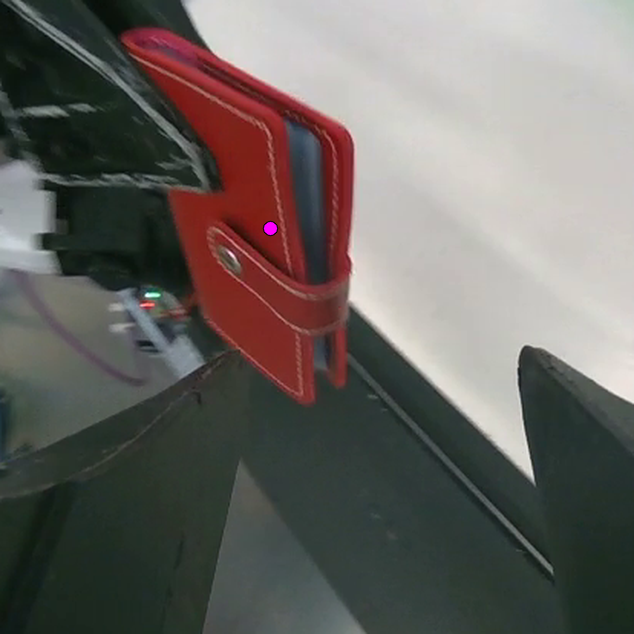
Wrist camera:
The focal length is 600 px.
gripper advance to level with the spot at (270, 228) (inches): 1.3
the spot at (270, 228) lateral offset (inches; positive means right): -1.2
